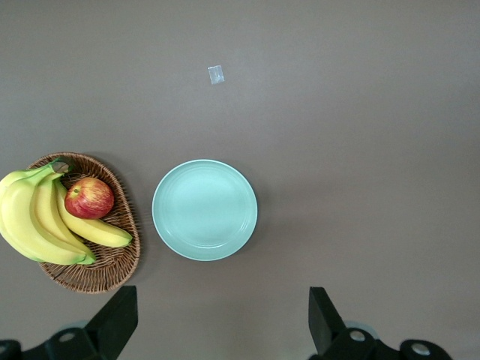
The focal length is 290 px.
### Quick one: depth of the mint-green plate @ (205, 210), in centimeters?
about 56.5 cm

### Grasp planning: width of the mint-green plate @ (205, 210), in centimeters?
about 19.9 cm

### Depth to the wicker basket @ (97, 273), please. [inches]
about 22.9 in

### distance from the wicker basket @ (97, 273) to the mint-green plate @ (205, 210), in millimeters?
about 254 mm

